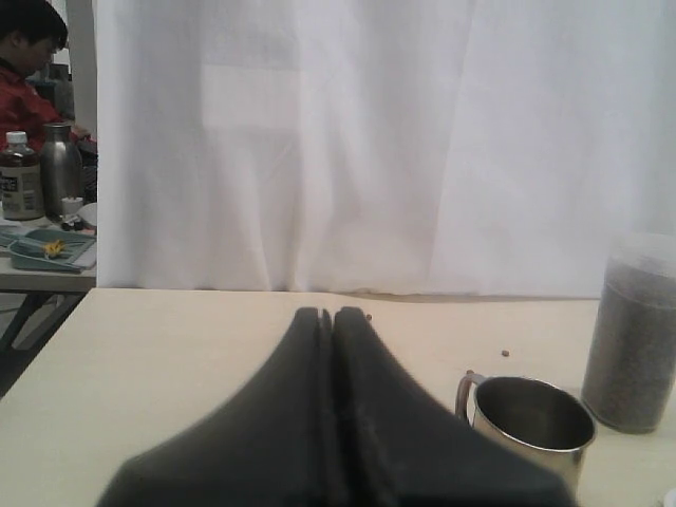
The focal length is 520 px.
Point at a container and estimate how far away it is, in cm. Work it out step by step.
Pixel: (634, 337)
Opposite edges: (619, 431), (653, 257)
Size in pixels = sqrt((653 - 619)^2 + (431 - 257)^2) = 177 px
Real size ≈ 16.4 cm
Depth = focal length * real size / size in pixels = 520 * 16.4 / 177 = 48.2 cm
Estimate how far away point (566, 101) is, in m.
0.663
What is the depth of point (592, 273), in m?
0.748
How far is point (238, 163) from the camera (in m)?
0.638
